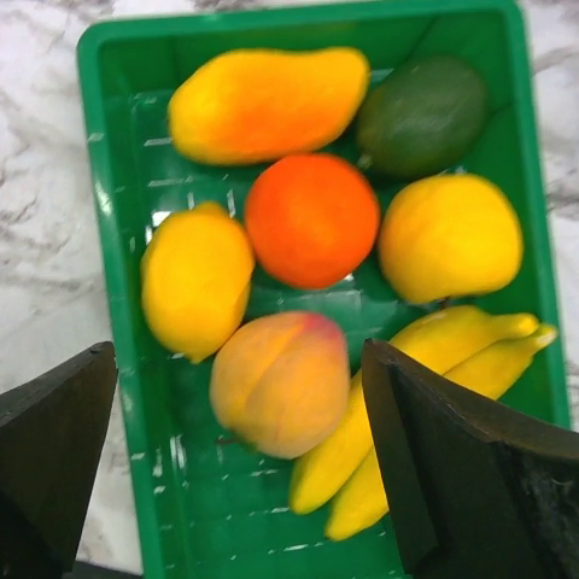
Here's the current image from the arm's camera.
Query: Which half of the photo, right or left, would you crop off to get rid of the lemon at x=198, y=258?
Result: left
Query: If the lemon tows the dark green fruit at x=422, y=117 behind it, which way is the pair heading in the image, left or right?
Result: left
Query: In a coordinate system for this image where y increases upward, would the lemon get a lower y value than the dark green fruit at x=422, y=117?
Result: yes
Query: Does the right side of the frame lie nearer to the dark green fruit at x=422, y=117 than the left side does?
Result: yes
